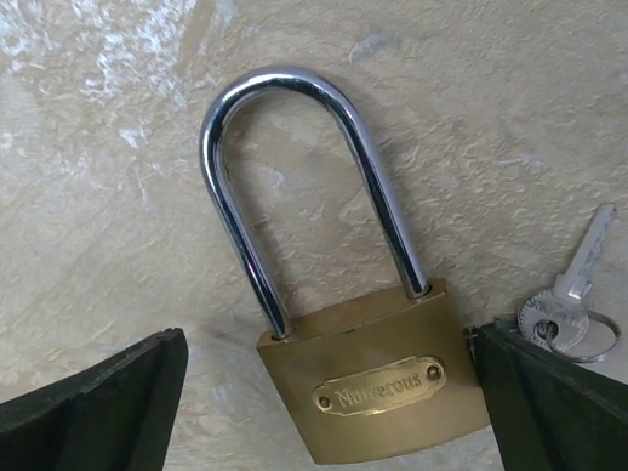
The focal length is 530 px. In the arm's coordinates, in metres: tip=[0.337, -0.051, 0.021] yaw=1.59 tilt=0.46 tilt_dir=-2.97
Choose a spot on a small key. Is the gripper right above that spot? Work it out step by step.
Small key: pixel (553, 311)
Going straight down, the gripper lands at: (330, 351)
Gap right in the picture ≈ 0.063 m
Gap up in the picture ≈ 0.008 m
Picture right, in the arm's axes = (cos(yaw), sin(yaw)) = (cos(1.59), sin(1.59)) = (-0.019, 1.000)
Picture up, in the arm's axes = (-sin(yaw), cos(yaw)) = (-1.000, -0.019)
Move = gap right × picture right + gap up × picture up = 0.063 × (-0.019, 1.000) + 0.008 × (-1.000, -0.019) = (-0.009, 0.063) m
Goal = tip + move = (0.337, -0.051) + (-0.009, 0.063) = (0.328, 0.012) m
Distance to move = √((-0.009)² + 0.063²) = 0.064 m
Lined up (within 0.02 m)? 0.064 ≥ 0.02, so no
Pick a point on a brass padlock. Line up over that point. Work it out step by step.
Brass padlock: pixel (366, 361)
Going straight down, the gripper lands at: (330, 351)
Gap right in the picture ≈ 0.010 m
Gap up in the picture ≈ -0.002 m
Picture right, in the arm's axes = (cos(yaw), sin(yaw)) = (cos(1.59), sin(1.59)) = (-0.019, 1.000)
Picture up, in the arm's axes = (-sin(yaw), cos(yaw)) = (-1.000, -0.019)
Move = gap right × picture right + gap up × picture up = 0.010 × (-0.019, 1.000) + (-0.002) × (-1.000, -0.019) = (0.002, 0.010) m
Goal = tip + move = (0.337, -0.051) + (0.002, 0.010) = (0.339, -0.041) m
Distance to move = √(0.002² + 0.010²) = 0.010 m
Already lined up (within 0.02 m)? 0.010 < 0.02, so yes
